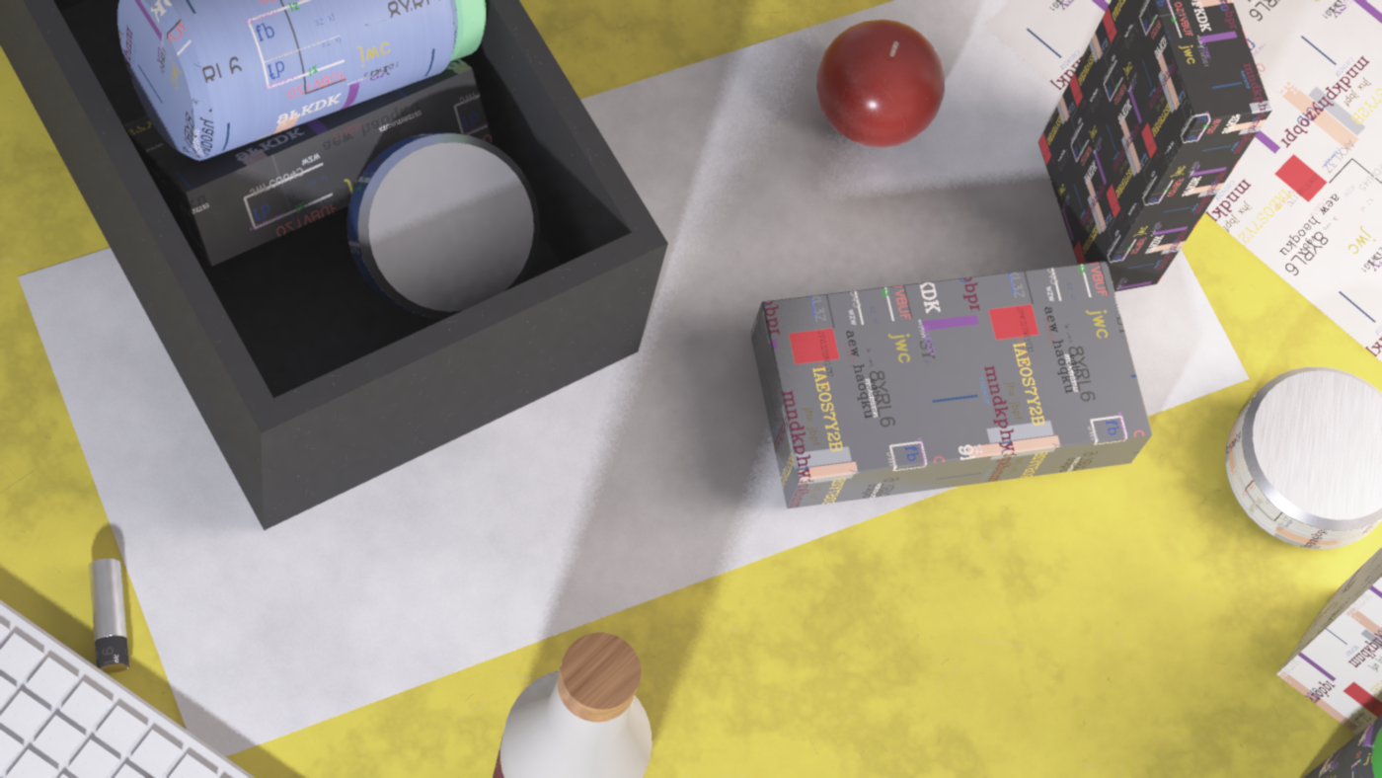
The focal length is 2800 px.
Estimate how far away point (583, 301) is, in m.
1.250
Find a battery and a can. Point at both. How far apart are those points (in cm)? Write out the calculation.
Battery: pixel (109, 615), depth ~ 125.2 cm
Can: pixel (1310, 458), depth ~ 133.7 cm
Difference across the image ~ 56.1 cm
Depth difference = 133.7 - 125.2 = 8.5 cm
Straight-line distance = sqrt(difference across the image**2 + depth difference**2) = sqrt(56.1**2 + 8.5**2) = 56.7 cm
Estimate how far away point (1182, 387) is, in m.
1.382
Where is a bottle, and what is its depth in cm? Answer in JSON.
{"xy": [579, 718], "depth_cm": 105.4}
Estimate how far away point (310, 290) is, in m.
1.339
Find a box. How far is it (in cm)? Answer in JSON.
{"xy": [1151, 131], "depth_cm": 127.8}
